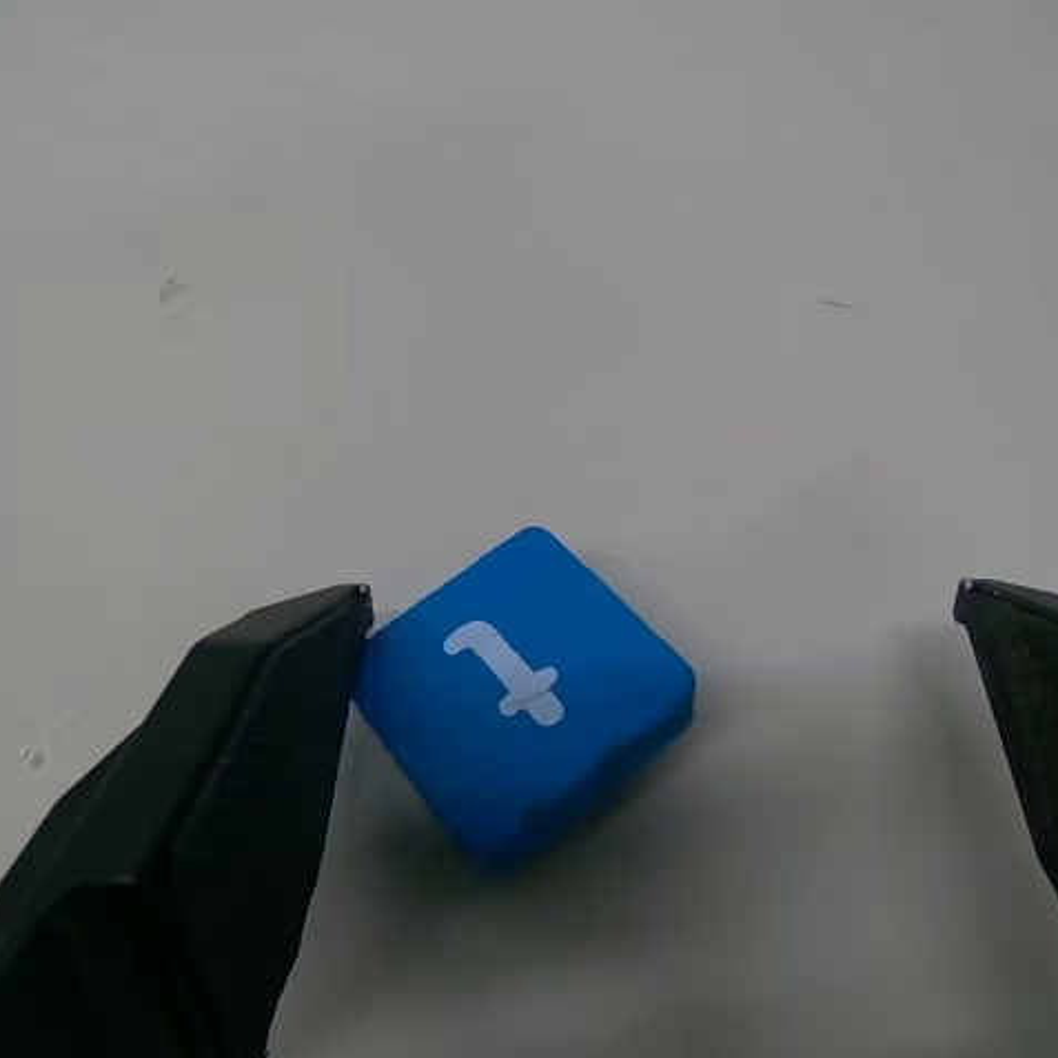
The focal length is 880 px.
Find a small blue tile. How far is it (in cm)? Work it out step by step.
Location: (520, 693)
Edge pixels: (414, 782), (625, 606)
Apparent size = √((625 − 414)² + (782 − 606)²) = 275 px
Actual size ≈ 3.0 cm
Distance = focal length × actual size ÷ apparent size = 880 × 3.0 ÷ 275 = 9.6 cm
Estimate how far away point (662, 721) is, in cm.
9.4
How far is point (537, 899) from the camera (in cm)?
9.5
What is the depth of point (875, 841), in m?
0.096
